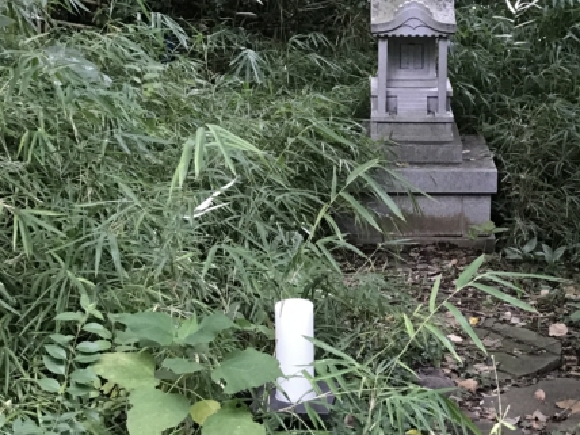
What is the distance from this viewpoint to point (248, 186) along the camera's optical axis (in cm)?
338

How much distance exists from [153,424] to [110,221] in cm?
75

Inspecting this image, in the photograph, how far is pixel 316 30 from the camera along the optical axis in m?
6.69

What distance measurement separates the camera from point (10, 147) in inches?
107

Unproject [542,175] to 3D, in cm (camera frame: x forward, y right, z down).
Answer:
(451, 128, -21)

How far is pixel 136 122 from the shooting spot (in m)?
3.26

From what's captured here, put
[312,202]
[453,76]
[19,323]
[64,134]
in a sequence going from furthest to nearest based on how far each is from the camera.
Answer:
[453,76], [312,202], [64,134], [19,323]

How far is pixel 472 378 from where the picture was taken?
9.67 feet

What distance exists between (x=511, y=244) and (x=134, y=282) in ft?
7.68

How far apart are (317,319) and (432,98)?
7.25 ft

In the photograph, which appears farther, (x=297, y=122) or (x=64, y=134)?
(x=297, y=122)

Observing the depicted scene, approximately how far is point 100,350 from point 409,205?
7.92 ft

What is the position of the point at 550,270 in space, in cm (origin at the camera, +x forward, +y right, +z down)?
(395, 116, 24)

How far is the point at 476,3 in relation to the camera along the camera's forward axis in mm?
6613

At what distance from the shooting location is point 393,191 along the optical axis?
167 inches

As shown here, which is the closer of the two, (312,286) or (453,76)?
(312,286)

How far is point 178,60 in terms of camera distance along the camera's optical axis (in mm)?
4953

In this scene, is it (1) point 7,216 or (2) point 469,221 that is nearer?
(1) point 7,216

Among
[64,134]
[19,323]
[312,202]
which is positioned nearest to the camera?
[19,323]

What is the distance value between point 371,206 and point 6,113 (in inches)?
77.3

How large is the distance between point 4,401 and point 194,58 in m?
4.17

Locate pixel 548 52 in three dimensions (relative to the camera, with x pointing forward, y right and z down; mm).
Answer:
(5582, 1617, -1042)

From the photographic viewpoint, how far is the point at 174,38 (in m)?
5.99
